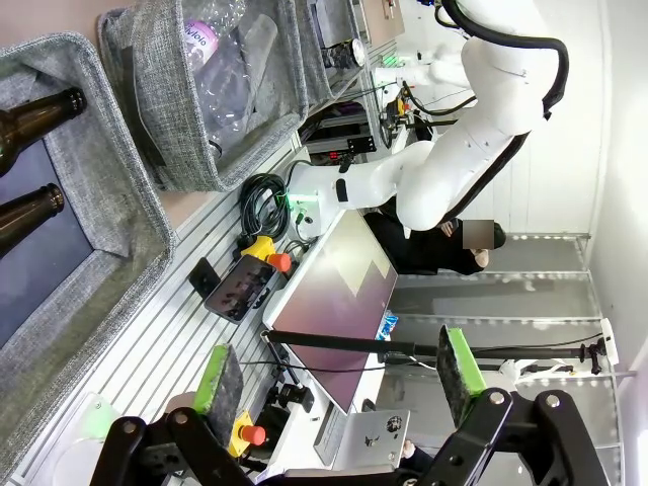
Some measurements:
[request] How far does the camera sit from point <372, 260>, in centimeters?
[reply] 122.4 cm.
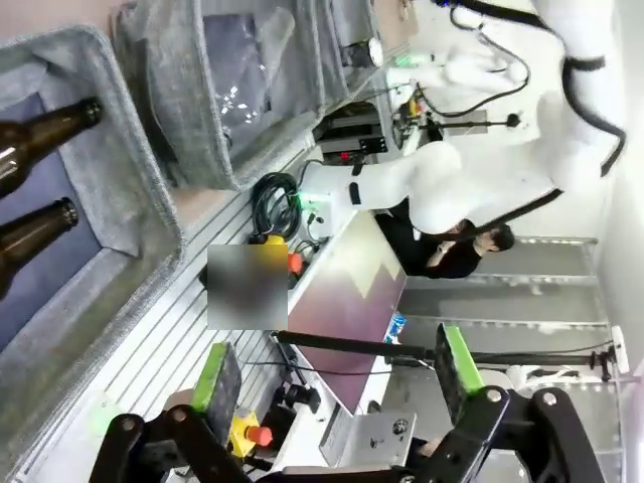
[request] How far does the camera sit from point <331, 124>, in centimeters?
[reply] 226.3 cm.
